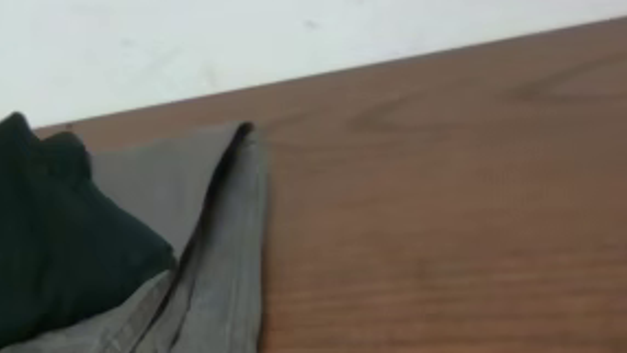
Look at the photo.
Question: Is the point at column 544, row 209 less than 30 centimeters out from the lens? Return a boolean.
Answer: False

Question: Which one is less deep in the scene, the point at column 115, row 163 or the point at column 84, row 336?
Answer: The point at column 84, row 336

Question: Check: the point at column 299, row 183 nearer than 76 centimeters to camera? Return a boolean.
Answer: True

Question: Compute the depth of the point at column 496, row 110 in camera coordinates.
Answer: Roughly 51.3 centimeters

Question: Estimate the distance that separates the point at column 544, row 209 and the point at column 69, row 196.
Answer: Roughly 25.5 centimeters

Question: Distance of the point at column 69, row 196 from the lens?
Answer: Roughly 35.9 centimeters

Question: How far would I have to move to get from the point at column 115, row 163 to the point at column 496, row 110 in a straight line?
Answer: Roughly 26.1 centimeters

